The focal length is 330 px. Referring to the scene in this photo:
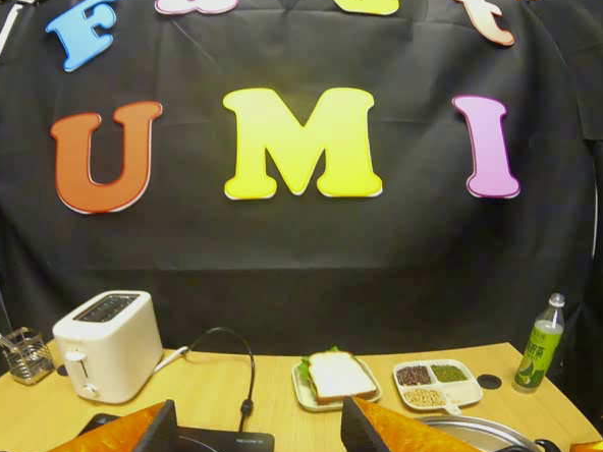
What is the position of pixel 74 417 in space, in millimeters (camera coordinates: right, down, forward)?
(-344, 328, 323)

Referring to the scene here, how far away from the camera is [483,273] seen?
2.240 feet

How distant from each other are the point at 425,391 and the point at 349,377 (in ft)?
0.429

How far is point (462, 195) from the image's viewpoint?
2.186 feet

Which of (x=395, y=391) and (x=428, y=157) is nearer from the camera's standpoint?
(x=395, y=391)

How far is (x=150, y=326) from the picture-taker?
52.8cm

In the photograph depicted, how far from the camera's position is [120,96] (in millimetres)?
623

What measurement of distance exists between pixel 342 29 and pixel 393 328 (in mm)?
801

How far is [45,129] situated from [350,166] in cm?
75.2

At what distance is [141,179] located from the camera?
0.637 metres

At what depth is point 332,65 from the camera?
0.650 meters

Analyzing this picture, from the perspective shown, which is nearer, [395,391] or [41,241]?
[395,391]

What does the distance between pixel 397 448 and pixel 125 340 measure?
18.62 inches

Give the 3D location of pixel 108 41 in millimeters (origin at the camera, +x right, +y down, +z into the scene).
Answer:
(-464, -571, 600)

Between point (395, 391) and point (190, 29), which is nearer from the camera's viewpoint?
point (395, 391)

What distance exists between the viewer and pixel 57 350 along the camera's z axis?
0.517m

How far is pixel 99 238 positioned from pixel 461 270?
2.723 feet

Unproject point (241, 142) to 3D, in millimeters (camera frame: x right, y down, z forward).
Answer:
(-119, -201, 650)

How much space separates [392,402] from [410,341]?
0.288 metres

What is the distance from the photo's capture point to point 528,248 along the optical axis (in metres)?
0.673

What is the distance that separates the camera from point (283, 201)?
652 mm
